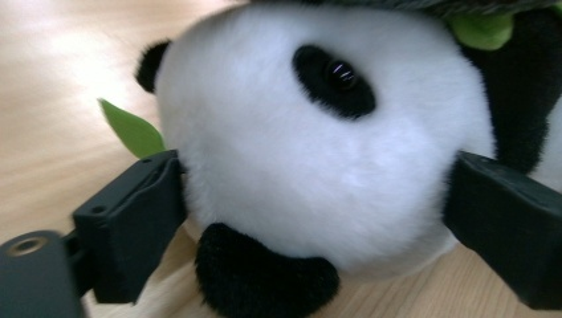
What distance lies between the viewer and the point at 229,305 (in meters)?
0.082

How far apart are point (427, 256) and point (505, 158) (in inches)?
1.64

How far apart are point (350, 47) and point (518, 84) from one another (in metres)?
0.054

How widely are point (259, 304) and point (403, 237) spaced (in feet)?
0.153

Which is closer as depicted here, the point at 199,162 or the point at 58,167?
the point at 199,162

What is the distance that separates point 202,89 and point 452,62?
0.078 metres

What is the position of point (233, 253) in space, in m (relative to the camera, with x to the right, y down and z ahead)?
(-0.014, 0.029, 0.087)

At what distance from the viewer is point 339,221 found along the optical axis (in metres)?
0.081

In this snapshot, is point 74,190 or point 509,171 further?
point 74,190

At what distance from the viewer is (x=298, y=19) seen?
0.295 ft

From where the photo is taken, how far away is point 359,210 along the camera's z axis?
0.081m

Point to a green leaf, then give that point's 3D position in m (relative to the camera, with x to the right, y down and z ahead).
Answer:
(133, 130), at (-0.060, -0.012, 0.117)

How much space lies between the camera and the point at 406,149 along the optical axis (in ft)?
0.274

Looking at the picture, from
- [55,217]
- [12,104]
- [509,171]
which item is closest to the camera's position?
[509,171]

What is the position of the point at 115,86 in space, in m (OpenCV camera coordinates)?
(-0.109, -0.048, 0.188)

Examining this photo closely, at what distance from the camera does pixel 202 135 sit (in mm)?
92

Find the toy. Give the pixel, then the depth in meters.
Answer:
(312, 153), 0.081 meters

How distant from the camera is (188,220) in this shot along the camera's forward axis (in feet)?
0.314

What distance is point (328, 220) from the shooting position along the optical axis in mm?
81
